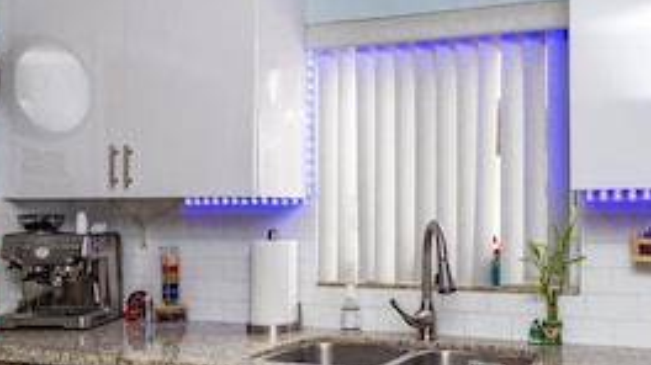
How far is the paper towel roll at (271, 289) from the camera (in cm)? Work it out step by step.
Endpoints: (273, 237), (273, 330)
Physical size ≈ 31.9 cm
Apparent size = 330 − 237 = 93 px
Focal length ≈ 790 px
Distance from the camera = focal length × physical size ÷ apparent size = 790 × 31.9 ÷ 93 = 271.0 cm
